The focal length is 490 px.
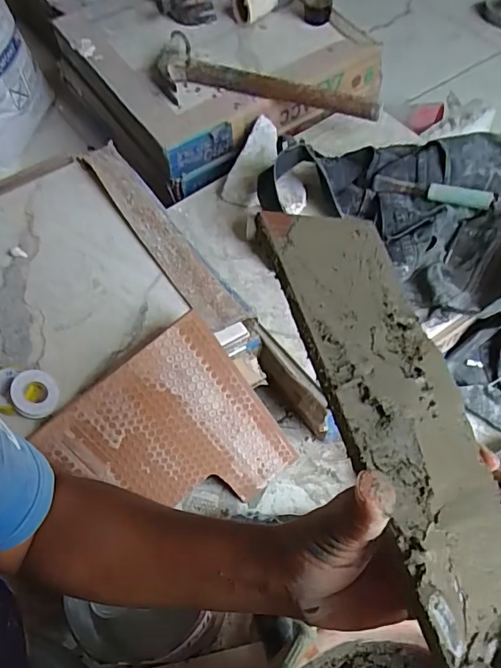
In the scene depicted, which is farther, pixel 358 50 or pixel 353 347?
pixel 358 50

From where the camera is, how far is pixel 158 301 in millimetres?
648

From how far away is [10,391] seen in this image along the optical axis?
0.543 meters

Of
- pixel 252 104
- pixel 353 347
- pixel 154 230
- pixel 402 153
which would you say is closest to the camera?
pixel 353 347

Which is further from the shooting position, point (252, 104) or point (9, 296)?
point (252, 104)

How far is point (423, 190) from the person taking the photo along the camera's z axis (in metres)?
0.742

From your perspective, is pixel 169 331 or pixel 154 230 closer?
pixel 169 331

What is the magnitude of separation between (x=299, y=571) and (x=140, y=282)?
493 millimetres

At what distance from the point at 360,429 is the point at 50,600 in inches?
21.78

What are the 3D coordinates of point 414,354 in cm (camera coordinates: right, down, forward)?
(9.2, 1.4, 28.6)

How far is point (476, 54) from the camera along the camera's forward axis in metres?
1.207

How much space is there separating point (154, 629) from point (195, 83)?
2.673 feet

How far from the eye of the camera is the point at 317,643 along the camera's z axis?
356 millimetres

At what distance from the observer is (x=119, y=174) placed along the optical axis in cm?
79.3

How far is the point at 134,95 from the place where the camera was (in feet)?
2.936

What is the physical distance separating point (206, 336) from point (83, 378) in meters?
0.152

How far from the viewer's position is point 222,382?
600 mm

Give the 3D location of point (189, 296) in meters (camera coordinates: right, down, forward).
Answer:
(-0.078, -0.041, 0.647)

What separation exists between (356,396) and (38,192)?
691 millimetres

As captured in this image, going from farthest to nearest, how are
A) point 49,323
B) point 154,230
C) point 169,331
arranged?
point 154,230 > point 49,323 > point 169,331

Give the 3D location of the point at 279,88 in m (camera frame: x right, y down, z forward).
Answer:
(0.041, -0.356, 0.859)

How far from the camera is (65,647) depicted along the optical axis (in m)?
0.522

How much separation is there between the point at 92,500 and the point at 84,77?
2.943ft
